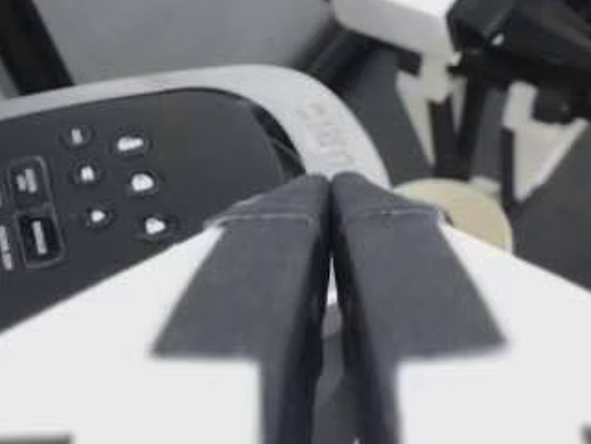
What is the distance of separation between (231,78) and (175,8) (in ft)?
0.963

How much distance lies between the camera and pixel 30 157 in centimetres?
32.3

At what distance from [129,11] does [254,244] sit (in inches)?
20.52

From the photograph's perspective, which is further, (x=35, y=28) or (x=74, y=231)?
(x=35, y=28)

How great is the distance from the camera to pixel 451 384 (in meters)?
0.067

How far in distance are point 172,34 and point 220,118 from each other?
1.033 feet

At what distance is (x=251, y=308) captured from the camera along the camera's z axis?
80 millimetres

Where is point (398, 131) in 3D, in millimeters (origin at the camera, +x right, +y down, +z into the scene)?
(62, -54, 706)

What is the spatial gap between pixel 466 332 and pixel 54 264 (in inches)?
9.25

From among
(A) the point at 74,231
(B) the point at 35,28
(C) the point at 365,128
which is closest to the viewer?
(A) the point at 74,231

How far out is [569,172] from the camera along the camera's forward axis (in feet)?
2.104

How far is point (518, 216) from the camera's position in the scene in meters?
0.632

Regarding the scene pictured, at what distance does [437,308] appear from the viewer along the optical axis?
79 mm

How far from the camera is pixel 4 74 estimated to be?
1.808ft

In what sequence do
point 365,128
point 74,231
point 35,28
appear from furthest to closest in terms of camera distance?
point 365,128
point 35,28
point 74,231

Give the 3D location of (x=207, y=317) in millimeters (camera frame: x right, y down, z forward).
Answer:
(-6, 6, 78)

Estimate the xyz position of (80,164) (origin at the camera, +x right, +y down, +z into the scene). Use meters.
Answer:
(-0.058, -0.015, 0.319)

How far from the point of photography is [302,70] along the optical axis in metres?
0.738

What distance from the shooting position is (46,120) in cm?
33.4

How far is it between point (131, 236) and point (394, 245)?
21.4cm

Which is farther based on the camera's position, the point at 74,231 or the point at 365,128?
the point at 365,128
